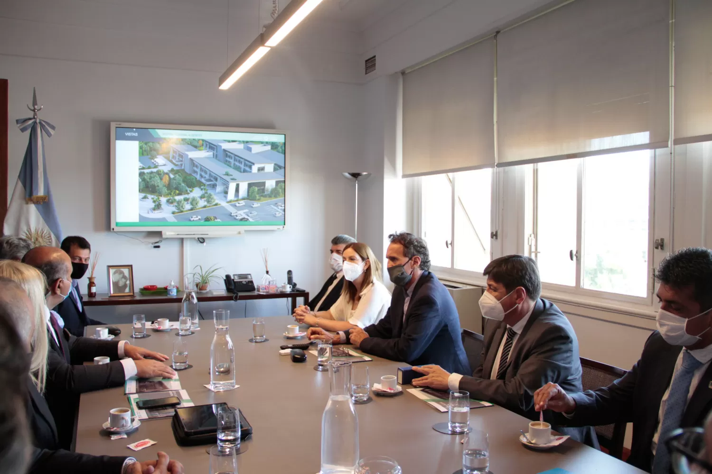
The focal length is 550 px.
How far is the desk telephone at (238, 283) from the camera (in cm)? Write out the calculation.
Edges: (225, 283), (253, 282)
True span across the line of sight ≈ 29.3 cm
Span in the image = √((253 − 225)² + (283 − 282)²) = 28 px
Distance = focal length × true span ÷ span in the image = 550 × 29.3 ÷ 28 = 575.5 cm
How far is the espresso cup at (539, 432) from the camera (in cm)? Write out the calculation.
Edges: (539, 421), (539, 444)
True span across the line of sight ≈ 7.0 cm
Span in the image = 444 − 421 = 23 px
Distance = focal length × true span ÷ span in the image = 550 × 7.0 ÷ 23 = 167.4 cm
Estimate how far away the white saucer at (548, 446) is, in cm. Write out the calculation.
Edges: (518, 437), (568, 438)
True span across the line of sight ≈ 14.9 cm
Span in the image = √((568 − 518)² + (438 − 437)²) = 50 px
Distance = focal length × true span ÷ span in the image = 550 × 14.9 ÷ 50 = 163.9 cm
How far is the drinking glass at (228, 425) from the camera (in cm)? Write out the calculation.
Edges: (227, 405), (226, 451)
True span across the line of sight ≈ 13.3 cm
Span in the image = √((227 − 226)² + (451 − 405)²) = 46 px
Distance = focal length × true span ÷ span in the image = 550 × 13.3 ÷ 46 = 159.0 cm
